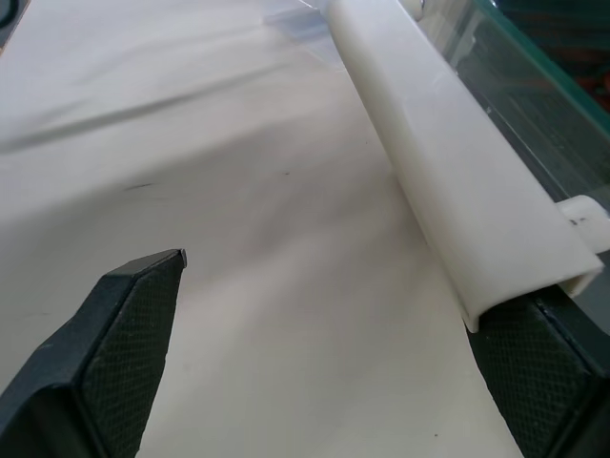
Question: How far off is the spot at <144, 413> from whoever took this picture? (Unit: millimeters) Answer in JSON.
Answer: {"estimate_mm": 74}

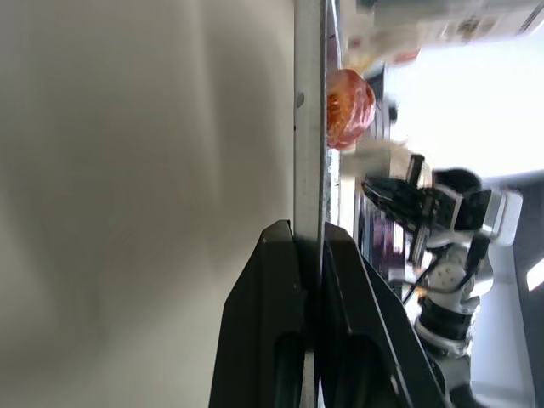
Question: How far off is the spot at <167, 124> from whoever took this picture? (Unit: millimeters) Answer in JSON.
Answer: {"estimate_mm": 111}

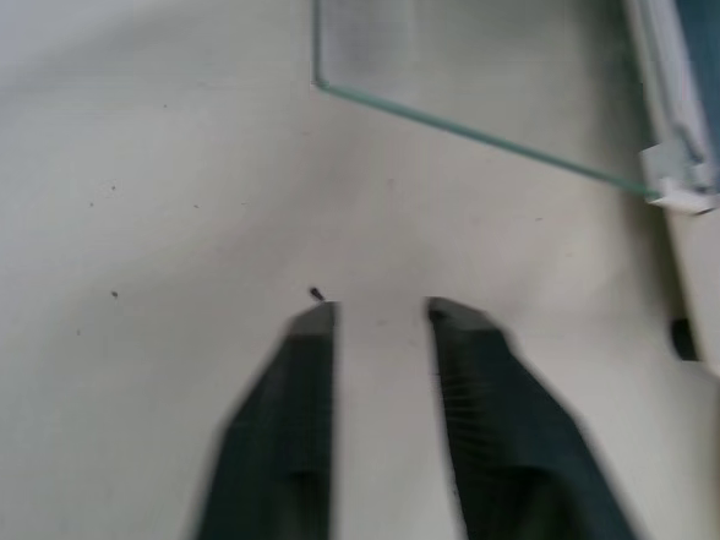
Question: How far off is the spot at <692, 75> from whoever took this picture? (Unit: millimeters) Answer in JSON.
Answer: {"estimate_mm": 162}

